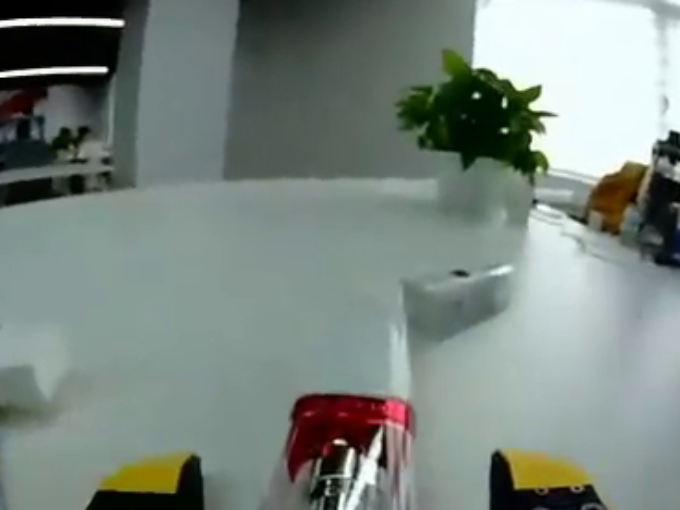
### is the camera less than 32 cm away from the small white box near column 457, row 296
Yes

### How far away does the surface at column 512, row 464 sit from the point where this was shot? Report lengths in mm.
88 mm

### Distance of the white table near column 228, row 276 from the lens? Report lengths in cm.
32.1 cm

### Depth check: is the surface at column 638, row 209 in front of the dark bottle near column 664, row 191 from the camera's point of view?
No

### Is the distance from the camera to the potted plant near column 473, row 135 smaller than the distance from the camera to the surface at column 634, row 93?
Yes

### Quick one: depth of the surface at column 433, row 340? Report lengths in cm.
23.8 cm

